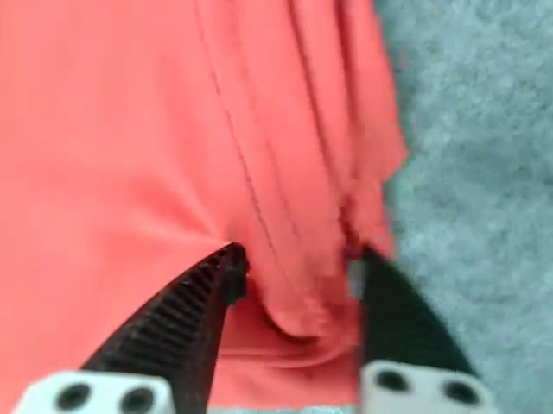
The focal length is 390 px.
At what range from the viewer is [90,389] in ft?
0.24

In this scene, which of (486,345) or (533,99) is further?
(486,345)

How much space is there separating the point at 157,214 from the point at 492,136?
0.11 metres

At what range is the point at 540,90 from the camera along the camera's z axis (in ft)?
0.34

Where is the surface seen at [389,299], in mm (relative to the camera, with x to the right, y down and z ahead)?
(29, 25, 98)

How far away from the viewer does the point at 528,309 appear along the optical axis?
0.14 metres

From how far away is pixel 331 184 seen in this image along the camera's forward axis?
0.12 meters

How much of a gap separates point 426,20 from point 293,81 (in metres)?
0.04

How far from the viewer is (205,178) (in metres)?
0.12

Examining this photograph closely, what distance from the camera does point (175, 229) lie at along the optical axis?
0.444 feet

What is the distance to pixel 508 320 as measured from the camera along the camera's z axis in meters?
0.15

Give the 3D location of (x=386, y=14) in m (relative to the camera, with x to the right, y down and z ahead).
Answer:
(0.029, -0.047, 0.100)

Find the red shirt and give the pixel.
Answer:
[130, 129]

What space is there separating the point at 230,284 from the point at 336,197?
0.04 meters

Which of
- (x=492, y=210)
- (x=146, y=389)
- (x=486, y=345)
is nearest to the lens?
(x=146, y=389)

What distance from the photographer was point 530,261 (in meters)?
0.13

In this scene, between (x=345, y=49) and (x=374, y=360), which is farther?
(x=345, y=49)
